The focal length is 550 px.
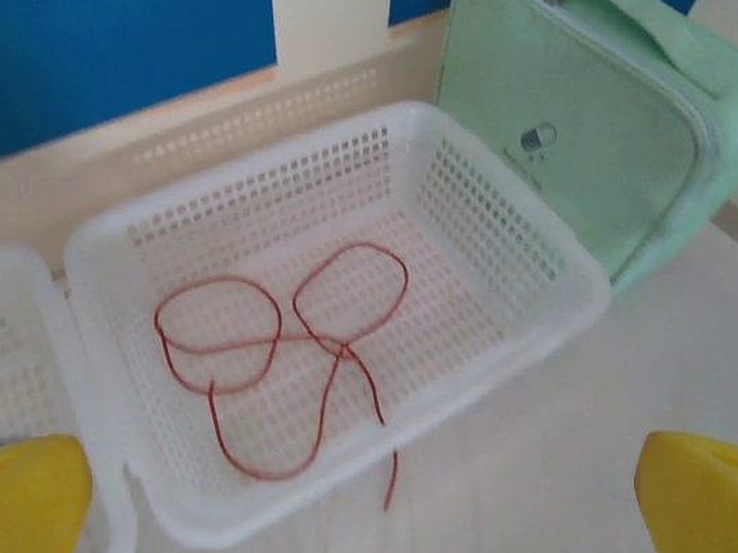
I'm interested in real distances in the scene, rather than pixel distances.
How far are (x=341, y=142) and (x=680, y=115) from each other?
26.5 centimetres

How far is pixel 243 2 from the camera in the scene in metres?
0.430

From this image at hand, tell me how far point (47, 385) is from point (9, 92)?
0.229m

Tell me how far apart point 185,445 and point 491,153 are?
338mm

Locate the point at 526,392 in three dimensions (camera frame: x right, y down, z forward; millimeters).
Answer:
(133, 98, 468)

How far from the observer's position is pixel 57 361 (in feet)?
1.153

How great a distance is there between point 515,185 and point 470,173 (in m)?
0.045

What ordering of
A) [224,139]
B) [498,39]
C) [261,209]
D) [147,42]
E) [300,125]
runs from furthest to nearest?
[300,125], [224,139], [261,209], [498,39], [147,42]

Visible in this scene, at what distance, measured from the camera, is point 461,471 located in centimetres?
42.9

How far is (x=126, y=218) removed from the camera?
42.1cm

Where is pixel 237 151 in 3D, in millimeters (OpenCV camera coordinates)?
(-133, -126, 545)

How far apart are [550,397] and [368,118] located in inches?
11.43

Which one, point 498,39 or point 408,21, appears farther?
point 408,21

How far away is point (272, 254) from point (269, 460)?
0.627ft

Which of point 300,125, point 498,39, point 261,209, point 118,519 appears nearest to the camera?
point 118,519

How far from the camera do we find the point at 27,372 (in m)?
0.442

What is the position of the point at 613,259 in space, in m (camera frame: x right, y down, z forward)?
(0.201, -0.014, 0.452)

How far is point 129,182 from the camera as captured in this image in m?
0.496

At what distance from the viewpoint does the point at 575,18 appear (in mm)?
377

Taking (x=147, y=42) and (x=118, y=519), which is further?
(x=147, y=42)

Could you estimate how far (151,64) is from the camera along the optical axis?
0.424 m

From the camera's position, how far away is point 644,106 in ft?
1.187

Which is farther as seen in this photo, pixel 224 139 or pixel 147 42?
pixel 224 139
